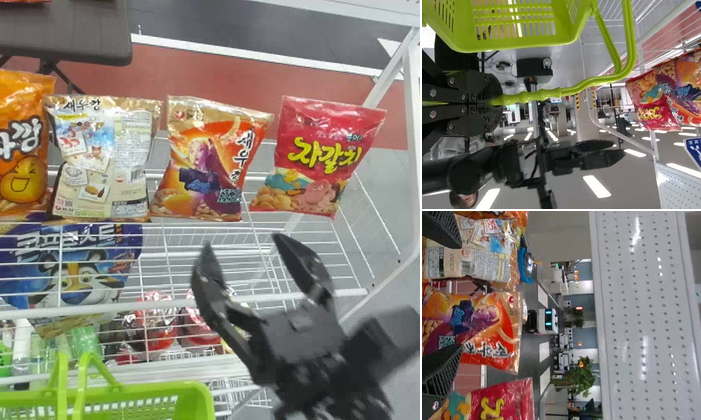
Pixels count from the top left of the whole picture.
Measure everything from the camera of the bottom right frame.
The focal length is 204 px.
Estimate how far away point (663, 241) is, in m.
0.41
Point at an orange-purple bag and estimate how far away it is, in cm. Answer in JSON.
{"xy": [466, 327], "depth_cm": 37.0}
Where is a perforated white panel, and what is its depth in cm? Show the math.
Pixel: (642, 296)
Edges: (595, 299), (693, 293)
Size in the image = sqrt((693 - 595)^2 + (299 - 293)^2) = 98 px
Actual size ≈ 18.5 cm
Distance = focal length * actual size / size in the image = 204 * 18.5 / 98 = 38.5 cm
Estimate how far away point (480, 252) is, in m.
0.41
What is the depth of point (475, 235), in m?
0.41
